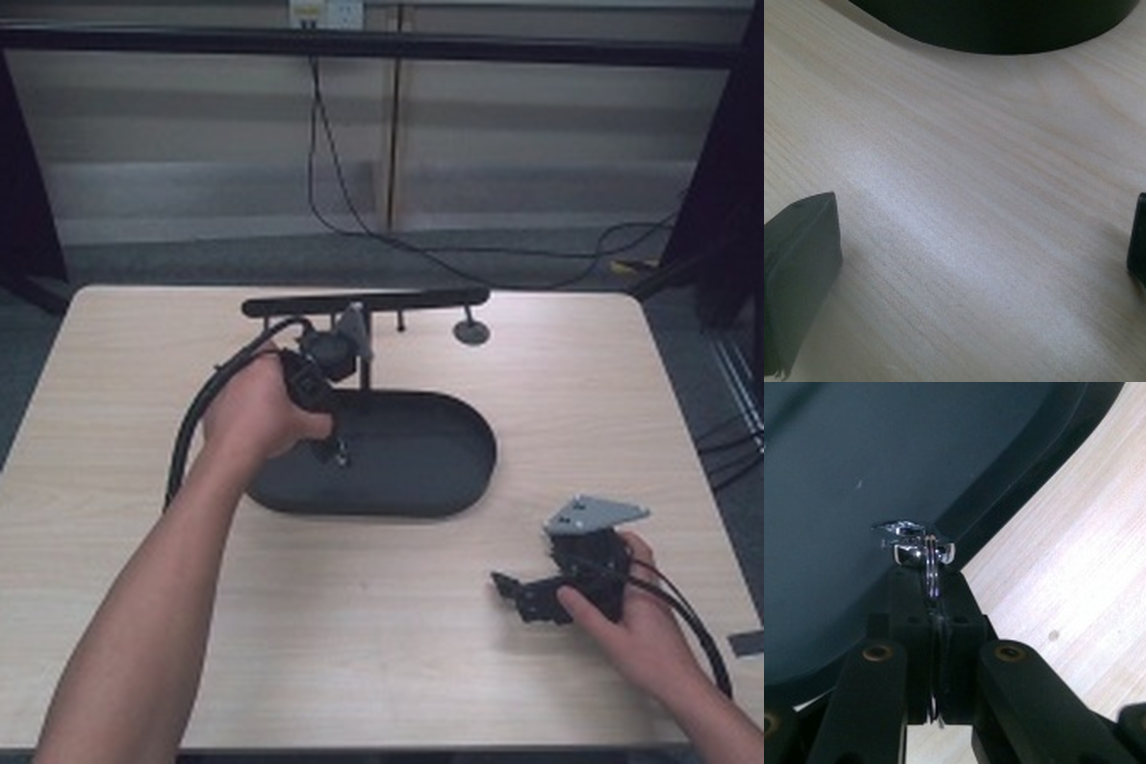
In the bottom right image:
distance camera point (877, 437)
Approximately 6.9 inches.
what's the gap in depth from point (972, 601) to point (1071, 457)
Approximately 4.7 inches.
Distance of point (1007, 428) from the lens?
Approximately 7.8 inches.
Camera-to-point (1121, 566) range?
Approximately 9.2 inches.
